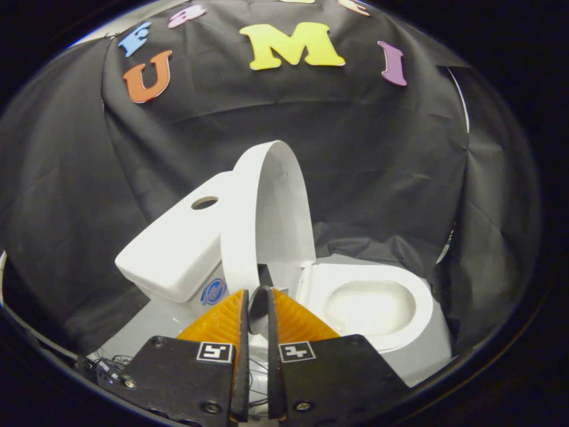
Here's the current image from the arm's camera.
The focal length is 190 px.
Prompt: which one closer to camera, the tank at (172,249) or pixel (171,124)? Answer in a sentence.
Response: Between the tank at (172,249) and pixel (171,124), the one more in the foreground is the tank at (172,249).

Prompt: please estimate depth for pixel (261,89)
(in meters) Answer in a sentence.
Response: Looking through the camera, pixel (261,89) is about 0.648 m away.

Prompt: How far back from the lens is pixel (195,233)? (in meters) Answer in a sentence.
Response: The depth of pixel (195,233) is 0.232 m.

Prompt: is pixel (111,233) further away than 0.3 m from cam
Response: yep

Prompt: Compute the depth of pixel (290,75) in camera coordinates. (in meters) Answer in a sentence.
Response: Relative to the camera, pixel (290,75) sits at a depth of 0.598 m.

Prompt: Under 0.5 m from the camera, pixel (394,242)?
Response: nope

